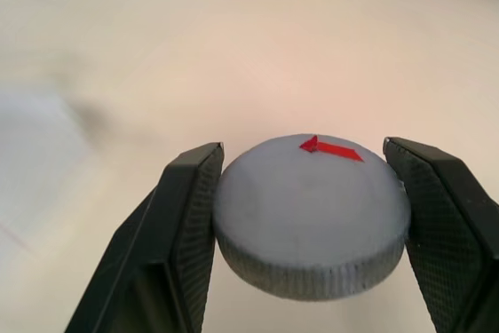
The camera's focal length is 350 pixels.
the lid span across:
4 cm
the lid camera distance:
7 cm
